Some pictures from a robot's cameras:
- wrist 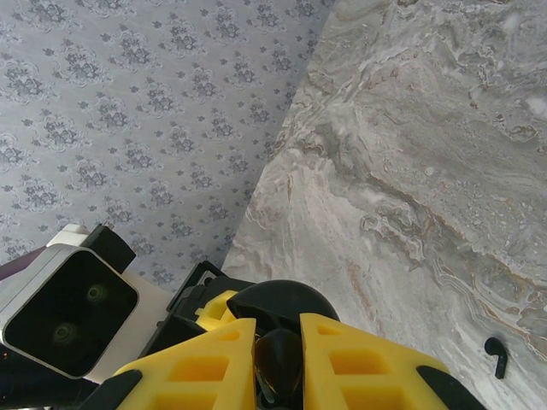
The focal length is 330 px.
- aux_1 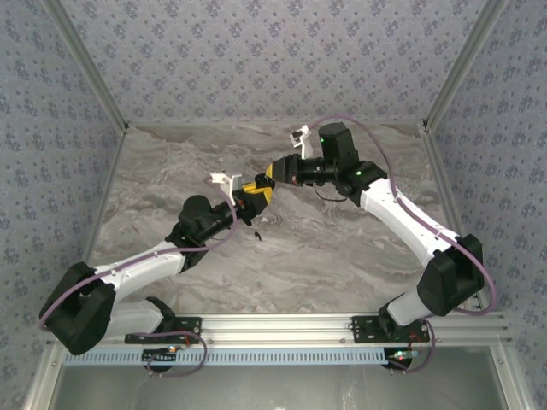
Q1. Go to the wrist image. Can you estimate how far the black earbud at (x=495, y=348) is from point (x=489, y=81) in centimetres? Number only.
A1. 26.7

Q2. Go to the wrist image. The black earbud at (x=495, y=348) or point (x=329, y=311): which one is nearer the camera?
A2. point (x=329, y=311)

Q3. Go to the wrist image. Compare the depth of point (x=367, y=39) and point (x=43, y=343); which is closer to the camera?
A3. point (x=43, y=343)

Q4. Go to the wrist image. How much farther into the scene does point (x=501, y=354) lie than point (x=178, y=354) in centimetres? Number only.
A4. 20.8

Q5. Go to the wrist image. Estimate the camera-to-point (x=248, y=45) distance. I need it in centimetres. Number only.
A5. 65.1

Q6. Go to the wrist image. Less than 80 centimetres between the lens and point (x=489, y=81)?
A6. Yes

